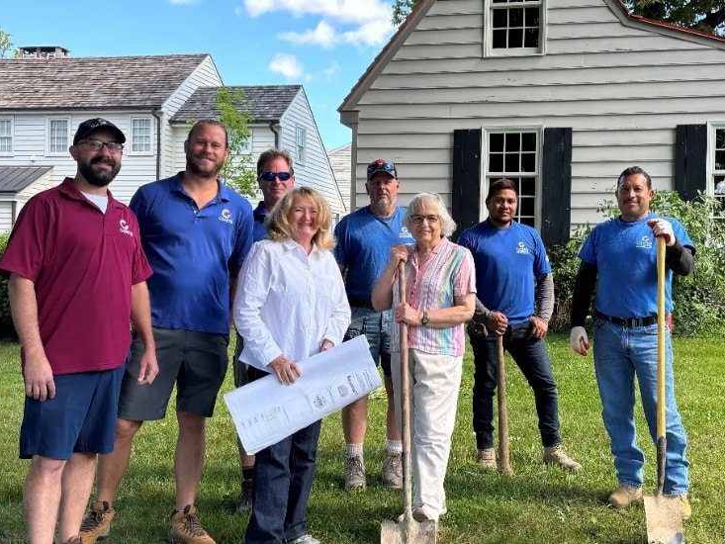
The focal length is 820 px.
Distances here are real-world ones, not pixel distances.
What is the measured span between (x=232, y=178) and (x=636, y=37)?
9839 mm

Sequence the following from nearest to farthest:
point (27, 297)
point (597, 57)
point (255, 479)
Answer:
point (27, 297)
point (255, 479)
point (597, 57)

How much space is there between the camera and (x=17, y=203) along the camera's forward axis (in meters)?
25.8

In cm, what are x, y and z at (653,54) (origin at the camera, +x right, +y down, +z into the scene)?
(428, -320, 1217)

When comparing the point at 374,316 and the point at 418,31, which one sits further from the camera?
the point at 418,31

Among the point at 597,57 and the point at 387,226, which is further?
the point at 597,57

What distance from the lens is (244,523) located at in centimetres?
449

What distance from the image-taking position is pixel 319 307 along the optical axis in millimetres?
3993

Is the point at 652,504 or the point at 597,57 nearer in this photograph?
the point at 652,504

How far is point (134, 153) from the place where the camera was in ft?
87.1

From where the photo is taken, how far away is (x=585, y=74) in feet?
40.5

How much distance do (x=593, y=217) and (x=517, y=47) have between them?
284cm

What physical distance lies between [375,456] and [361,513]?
4.17ft

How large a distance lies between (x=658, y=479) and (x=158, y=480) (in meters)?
3.08

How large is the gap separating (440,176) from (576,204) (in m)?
2.07

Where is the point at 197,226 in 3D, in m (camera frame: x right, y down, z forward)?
(-0.83, -0.23, 4.10)

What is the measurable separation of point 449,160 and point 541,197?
58.9 inches

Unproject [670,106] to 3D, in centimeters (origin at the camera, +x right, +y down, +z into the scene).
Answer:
(451, -243, 1211)

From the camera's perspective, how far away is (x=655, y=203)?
11.4 metres

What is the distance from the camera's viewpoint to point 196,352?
4.15 metres

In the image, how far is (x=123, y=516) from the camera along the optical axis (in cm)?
460

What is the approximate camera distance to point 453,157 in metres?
12.5

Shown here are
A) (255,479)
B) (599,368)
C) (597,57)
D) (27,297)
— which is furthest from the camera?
(597,57)
